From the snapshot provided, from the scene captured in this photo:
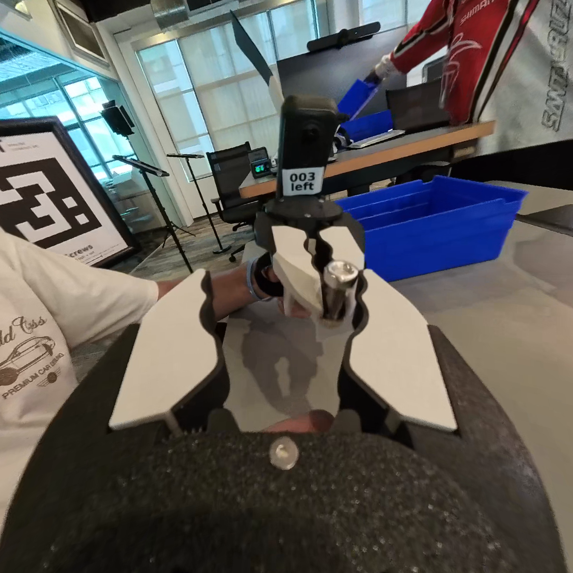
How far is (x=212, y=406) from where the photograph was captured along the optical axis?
0.233 feet

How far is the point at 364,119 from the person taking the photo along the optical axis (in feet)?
3.795

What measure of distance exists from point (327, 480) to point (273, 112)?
17.184 feet

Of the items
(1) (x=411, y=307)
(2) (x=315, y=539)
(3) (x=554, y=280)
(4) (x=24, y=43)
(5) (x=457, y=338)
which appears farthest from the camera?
(4) (x=24, y=43)

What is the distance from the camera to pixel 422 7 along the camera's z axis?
3.645m

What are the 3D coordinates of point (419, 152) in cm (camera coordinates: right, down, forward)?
(38.1, -38.6, 69.0)

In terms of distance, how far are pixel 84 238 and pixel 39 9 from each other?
4124 millimetres

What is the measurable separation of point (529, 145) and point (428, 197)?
1.401 feet

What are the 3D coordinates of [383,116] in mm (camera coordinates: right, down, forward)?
(468, -823, 1164)

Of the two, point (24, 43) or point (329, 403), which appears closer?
point (329, 403)

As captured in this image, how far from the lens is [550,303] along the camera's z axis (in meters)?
0.287

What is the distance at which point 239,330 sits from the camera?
0.382 metres

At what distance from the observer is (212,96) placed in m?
4.118

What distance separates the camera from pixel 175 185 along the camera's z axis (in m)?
4.546

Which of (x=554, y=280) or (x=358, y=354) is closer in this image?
(x=358, y=354)

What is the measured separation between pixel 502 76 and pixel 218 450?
1009 millimetres

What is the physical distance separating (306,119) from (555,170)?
2.808 ft

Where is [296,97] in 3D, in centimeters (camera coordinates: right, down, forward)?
(0.8, -14.5, 18.5)

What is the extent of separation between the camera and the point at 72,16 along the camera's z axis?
3011 mm

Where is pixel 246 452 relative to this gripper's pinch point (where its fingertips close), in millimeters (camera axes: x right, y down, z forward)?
(-8, 44, -94)

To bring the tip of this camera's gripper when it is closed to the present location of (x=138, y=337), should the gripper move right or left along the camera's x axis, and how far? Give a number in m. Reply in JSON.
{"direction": "left", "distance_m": 0.049}

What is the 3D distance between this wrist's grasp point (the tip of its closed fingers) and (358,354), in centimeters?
7.8

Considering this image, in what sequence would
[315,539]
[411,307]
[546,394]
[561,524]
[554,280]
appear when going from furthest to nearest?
[554,280] → [546,394] → [561,524] → [411,307] → [315,539]

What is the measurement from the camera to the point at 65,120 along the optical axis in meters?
3.727

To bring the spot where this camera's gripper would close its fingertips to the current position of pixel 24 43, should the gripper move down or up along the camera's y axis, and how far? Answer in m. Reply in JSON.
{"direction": "up", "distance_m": 2.346}

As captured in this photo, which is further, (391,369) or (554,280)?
(554,280)

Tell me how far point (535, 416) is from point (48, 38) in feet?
15.285
